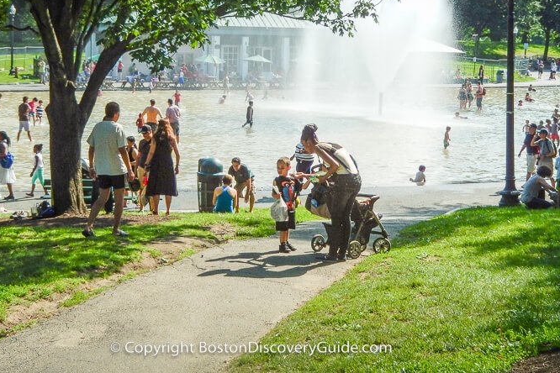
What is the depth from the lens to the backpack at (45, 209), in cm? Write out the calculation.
Opposite edges: (35, 214), (55, 214)
True size across the view ≈ 31.7 cm
Apparent size = 55 - 35 = 20 px
Focal length ≈ 810 px
Depth = focal length · true size / apparent size = 810 · 31.7 / 20 = 1283.8 cm
